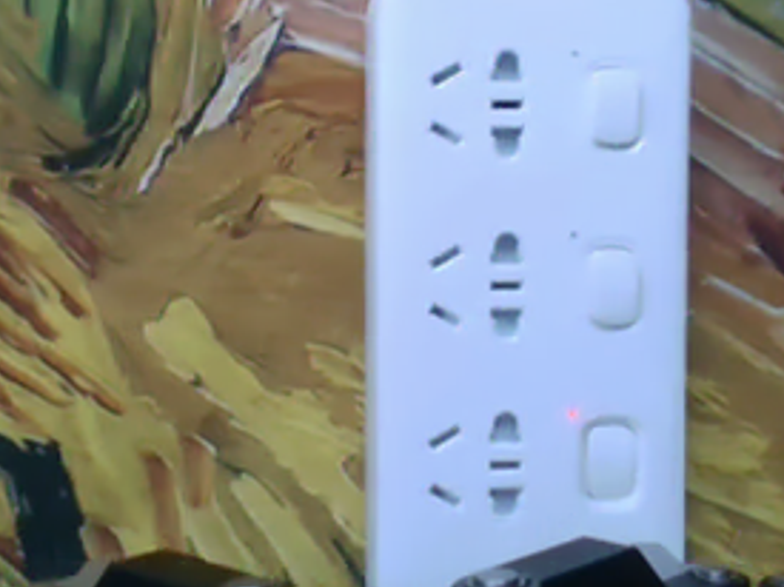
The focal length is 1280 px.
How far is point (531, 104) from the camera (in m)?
0.290
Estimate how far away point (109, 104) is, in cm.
30.7
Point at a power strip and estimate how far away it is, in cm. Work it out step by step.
Position in the image: (531, 49)
Opposite edges: (367, 270), (684, 271)
Span in pixels = sqrt((684 - 367)^2 + (271 - 270)^2) = 317 px
Real span ≈ 7.3 cm
Depth = focal length * real span / span in pixels = 1280 * 7.3 / 317 = 29.5 cm
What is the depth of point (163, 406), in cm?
31.3
